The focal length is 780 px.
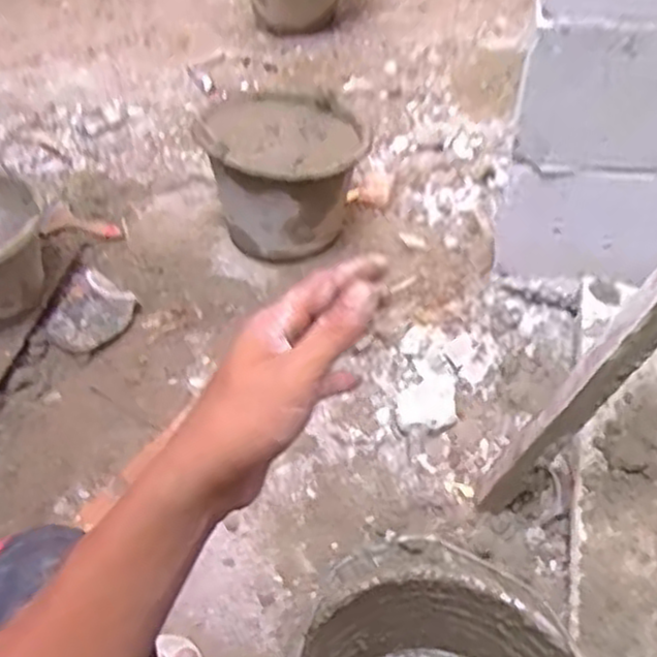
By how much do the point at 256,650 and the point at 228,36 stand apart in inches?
54.92

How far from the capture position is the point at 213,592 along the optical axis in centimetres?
93.3

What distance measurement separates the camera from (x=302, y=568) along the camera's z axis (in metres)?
0.941

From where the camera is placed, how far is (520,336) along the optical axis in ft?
3.912

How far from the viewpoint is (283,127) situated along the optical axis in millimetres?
1264

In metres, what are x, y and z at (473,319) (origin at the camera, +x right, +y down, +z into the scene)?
(0.217, -0.012, 1.215)

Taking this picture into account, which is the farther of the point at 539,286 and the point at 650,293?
the point at 539,286

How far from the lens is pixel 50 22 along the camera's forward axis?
1.981 m

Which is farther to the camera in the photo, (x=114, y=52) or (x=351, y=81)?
(x=114, y=52)

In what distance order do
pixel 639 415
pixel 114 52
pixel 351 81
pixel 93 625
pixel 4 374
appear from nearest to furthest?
pixel 93 625, pixel 639 415, pixel 4 374, pixel 351 81, pixel 114 52

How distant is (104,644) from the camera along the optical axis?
14.58 inches

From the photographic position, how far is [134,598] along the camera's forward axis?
377mm

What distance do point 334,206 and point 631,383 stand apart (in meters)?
0.496

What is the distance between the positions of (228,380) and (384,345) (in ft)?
2.690

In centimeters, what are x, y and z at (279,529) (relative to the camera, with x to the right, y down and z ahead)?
(-6.3, 25.7, 98.2)

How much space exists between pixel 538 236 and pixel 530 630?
2.089ft

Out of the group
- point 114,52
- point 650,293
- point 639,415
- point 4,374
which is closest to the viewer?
point 650,293

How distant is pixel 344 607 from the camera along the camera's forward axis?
718mm

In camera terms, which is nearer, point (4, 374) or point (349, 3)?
point (4, 374)

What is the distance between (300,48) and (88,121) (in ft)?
1.644

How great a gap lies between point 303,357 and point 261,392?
0.086ft

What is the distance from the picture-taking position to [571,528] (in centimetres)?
94.3

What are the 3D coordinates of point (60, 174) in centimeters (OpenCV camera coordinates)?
(-52.6, -30.3, 150.3)
